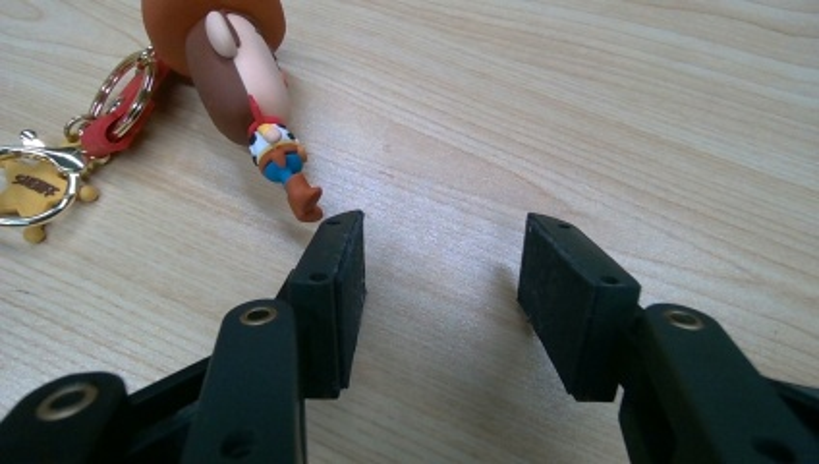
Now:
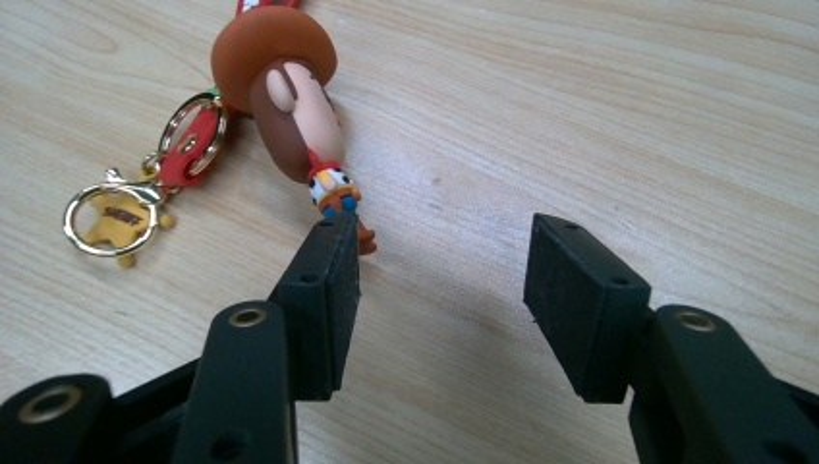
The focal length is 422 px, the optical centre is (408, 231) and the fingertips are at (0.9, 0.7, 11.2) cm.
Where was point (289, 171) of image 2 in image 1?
[228, 129]
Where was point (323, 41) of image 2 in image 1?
out of view
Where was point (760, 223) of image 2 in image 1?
[722, 186]
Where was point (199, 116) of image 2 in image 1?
[132, 81]
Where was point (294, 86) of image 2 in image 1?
[237, 32]
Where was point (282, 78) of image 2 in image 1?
[224, 22]
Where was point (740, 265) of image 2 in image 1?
[705, 228]
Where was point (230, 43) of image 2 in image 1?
out of view
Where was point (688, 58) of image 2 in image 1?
[642, 32]
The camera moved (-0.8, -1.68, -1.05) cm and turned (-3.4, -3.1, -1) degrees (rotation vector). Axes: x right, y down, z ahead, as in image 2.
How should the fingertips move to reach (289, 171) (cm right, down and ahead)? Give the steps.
Same point in image 1: (228, 129)
Lens distortion: small
With the camera's turn undone = (228, 129) rotated by (3.4, 3.1, 1) degrees = (254, 102)
Disparity in y = 102 - 171 = -69 px
Pixels from centre = 102 - 231 = -129 px
Depth = (focal length * move down - pixels from centre * move ahead) / disparity = (422 * (-1.68) - (-129) * (-1.05)) / (-69) = (-708.96 - 135.45) / (-69) = -844.41 / (-69) = 12.2 cm
Right of the camera = (x - centre x) * depth / focal length = (289 - 408) * 12.2 / 422 = -3.4 cm
Down from the camera = (y - centre y) * depth / focal length = (171 - 231) * 12.2 / 422 = -1.7 cm
From the fingertips = (right, down, depth) - fingertips = (-3.4, -1.7, 12.2) - (0.9, 0.7, 11.2) = (-4.3, -2.4, 1.0) cm
Between the fingers? no
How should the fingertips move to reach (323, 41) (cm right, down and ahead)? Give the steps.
Same point in image 1: out of view, so can't triangulate
Depth by eye ~ 12.8 cm
Right of the camera = (x - centre x) * depth / focal length = (323 - 408) * 12.8 / 422 = -2.6 cm
Down from the camera = (y - centre y) * depth / focal length = (41 - 231) * 12.8 / 422 = -5.8 cm
From the fingertips = (right, down, depth) - fingertips = (-2.6, -5.8, 12.8) - (0.9, 0.7, 11.2) = (-3.5, -6.5, 1.6) cm
Between the fingers? no
